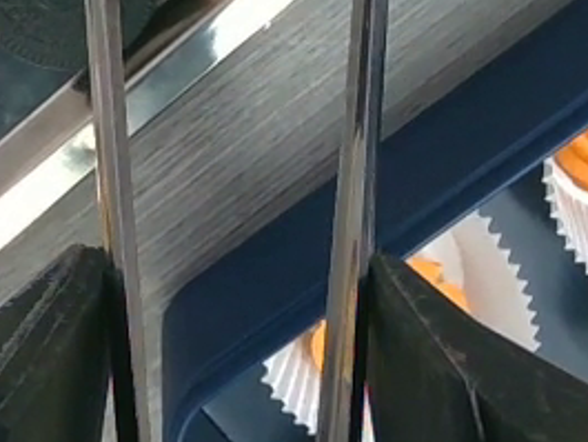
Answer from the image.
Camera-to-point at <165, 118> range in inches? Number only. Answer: 8.9
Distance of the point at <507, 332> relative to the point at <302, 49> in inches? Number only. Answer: 3.6
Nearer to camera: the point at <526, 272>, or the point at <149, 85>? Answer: point at <149, 85>
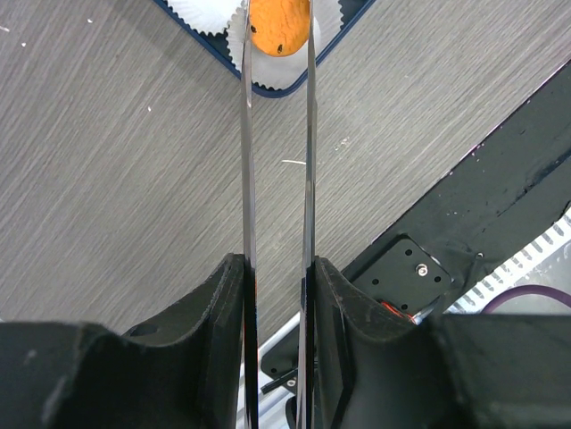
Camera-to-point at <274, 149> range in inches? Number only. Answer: 11.4
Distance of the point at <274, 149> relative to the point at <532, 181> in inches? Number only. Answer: 8.6
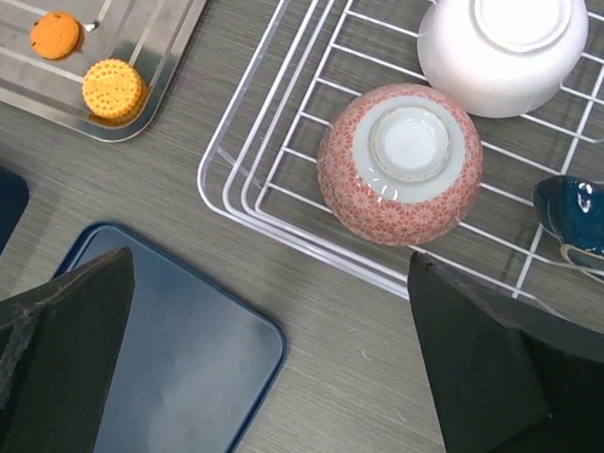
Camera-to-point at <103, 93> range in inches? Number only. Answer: 14.5
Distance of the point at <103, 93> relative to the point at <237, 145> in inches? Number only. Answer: 4.6
